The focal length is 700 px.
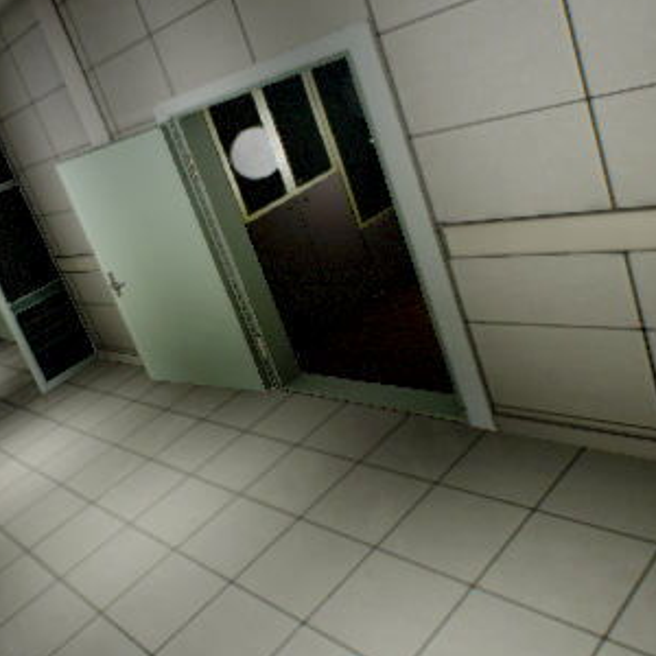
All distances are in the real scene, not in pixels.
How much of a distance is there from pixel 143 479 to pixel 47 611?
1107 mm

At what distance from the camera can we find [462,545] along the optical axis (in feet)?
10.7

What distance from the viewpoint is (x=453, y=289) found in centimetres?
367

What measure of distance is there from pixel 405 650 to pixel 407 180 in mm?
2030

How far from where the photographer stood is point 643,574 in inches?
115

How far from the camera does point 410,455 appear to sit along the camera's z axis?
3980mm

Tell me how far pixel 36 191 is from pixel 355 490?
436 centimetres

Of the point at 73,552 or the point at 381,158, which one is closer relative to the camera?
the point at 381,158

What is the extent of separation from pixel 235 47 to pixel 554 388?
239 centimetres

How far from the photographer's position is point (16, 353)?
8.36 meters

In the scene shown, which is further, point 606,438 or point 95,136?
point 95,136

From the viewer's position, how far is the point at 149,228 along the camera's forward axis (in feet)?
16.3

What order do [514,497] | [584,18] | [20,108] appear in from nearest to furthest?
[584,18]
[514,497]
[20,108]

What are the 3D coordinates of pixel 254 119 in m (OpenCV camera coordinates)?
(-0.57, -1.57, 5.13)

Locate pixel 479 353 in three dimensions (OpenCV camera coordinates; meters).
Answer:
(0.73, 0.11, 3.79)

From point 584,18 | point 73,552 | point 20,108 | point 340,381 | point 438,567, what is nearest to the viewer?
point 584,18

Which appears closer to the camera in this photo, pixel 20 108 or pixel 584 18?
pixel 584 18

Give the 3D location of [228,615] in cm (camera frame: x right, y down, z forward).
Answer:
(-48, 130, 325)

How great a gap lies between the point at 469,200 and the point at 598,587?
163cm

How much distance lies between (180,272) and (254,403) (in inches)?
43.1

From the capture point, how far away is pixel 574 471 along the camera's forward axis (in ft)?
11.6

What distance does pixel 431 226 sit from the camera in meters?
3.53

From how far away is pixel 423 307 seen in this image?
5721mm
